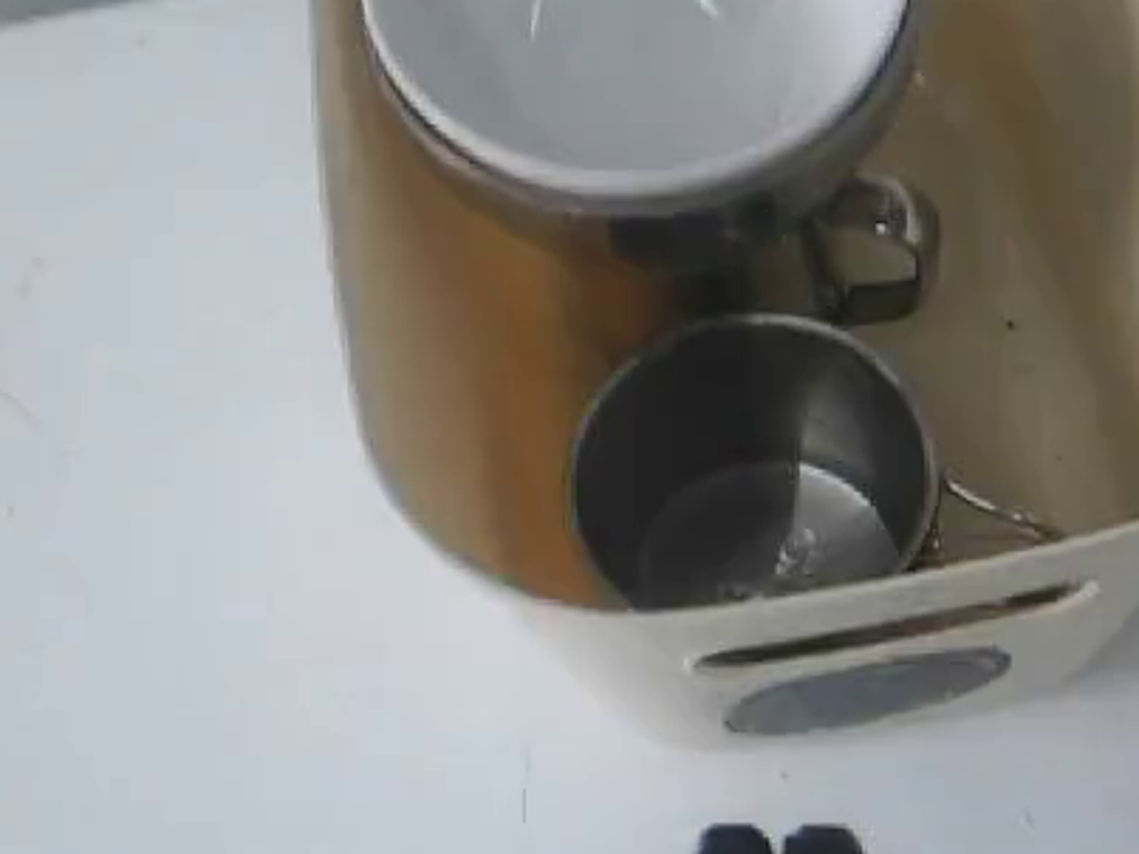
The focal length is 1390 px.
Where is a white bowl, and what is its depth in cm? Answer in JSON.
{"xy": [597, 69], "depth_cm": 27.9}
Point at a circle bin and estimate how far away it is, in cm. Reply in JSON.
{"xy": [1123, 335], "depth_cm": 36.3}
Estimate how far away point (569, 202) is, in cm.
26.2
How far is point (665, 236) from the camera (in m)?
0.273
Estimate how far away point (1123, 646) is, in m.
0.385
